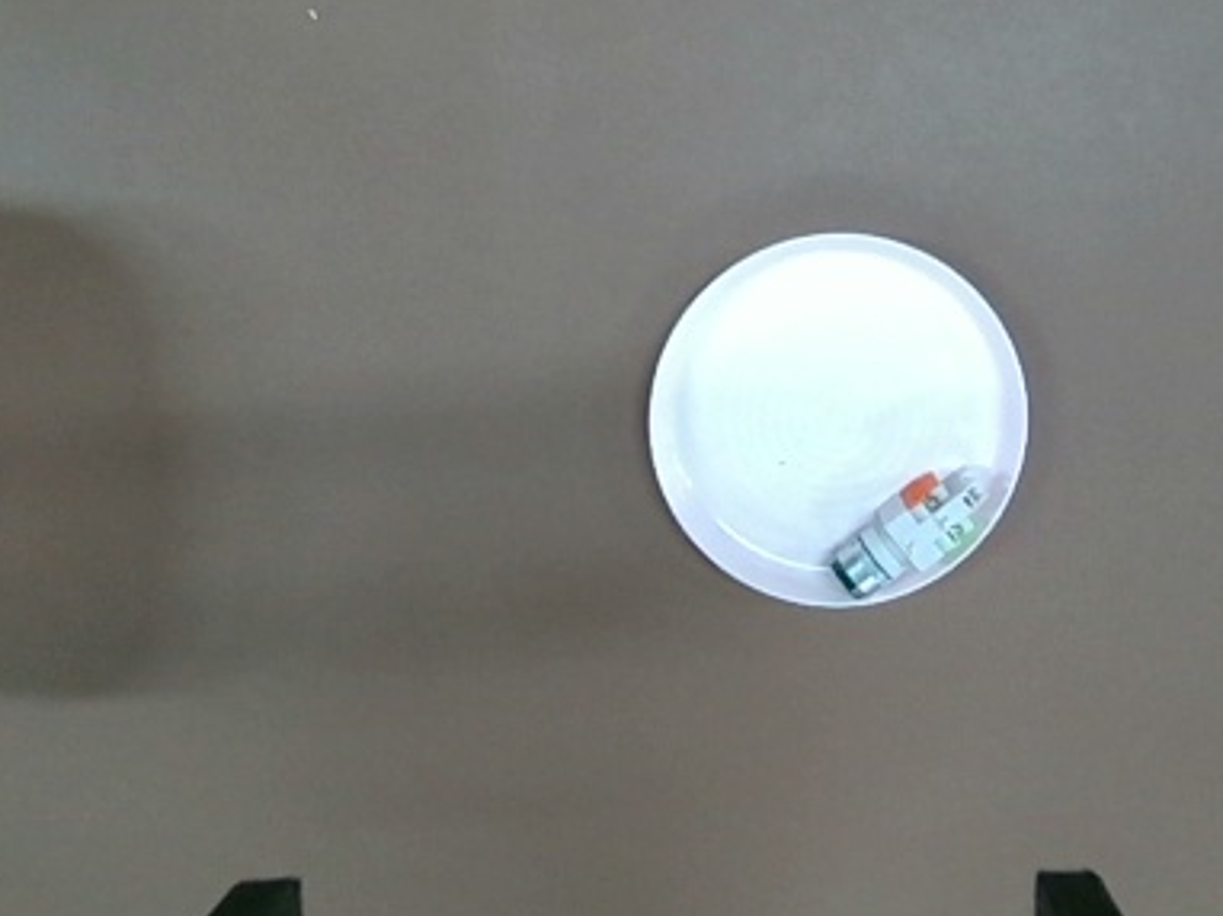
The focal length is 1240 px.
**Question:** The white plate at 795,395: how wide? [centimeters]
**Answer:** 18.6 cm

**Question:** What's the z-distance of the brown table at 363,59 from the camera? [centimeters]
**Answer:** 59.5 cm

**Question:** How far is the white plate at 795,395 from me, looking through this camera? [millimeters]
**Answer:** 615 mm

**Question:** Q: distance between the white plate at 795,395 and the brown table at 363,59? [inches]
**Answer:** 10.4 in

